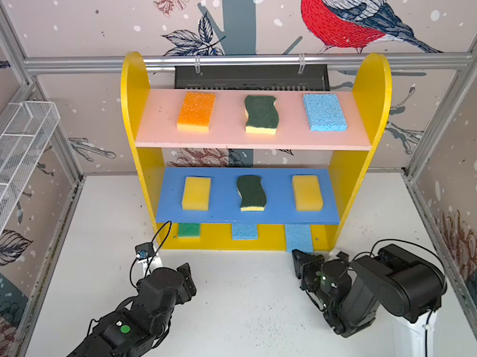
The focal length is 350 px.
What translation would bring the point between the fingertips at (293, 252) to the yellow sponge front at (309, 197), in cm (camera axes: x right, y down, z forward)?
3.3, -15.7, -5.4
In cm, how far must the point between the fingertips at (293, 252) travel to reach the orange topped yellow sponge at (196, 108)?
49.2
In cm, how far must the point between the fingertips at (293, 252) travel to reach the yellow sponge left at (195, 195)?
32.1
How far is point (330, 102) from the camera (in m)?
0.80
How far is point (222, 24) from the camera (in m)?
0.91
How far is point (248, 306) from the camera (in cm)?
92.6
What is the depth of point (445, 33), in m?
0.90
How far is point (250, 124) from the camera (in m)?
0.74
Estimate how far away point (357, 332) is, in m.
0.78
